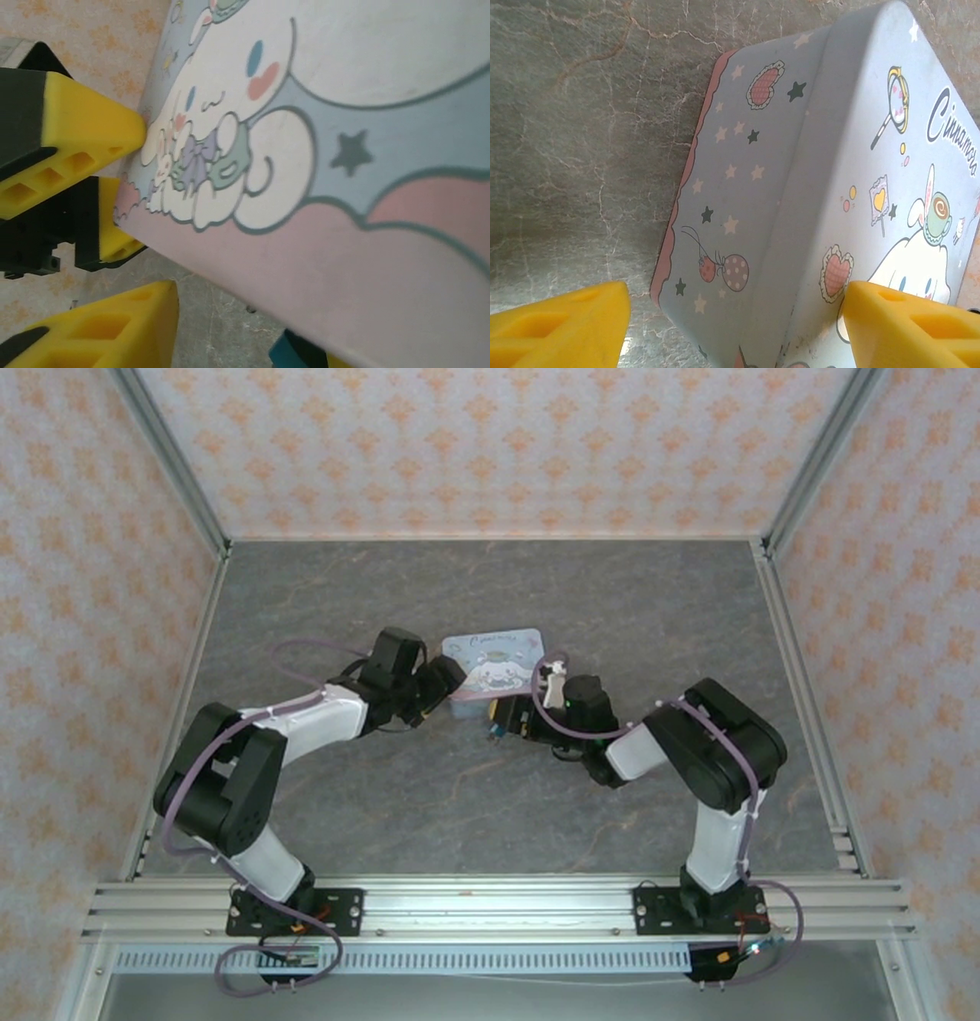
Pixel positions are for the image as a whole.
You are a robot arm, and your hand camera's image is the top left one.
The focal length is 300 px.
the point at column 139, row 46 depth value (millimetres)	642
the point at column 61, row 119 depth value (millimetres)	106
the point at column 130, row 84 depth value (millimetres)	640
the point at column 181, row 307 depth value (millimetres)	224
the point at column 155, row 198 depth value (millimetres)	91
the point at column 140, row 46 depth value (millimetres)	643
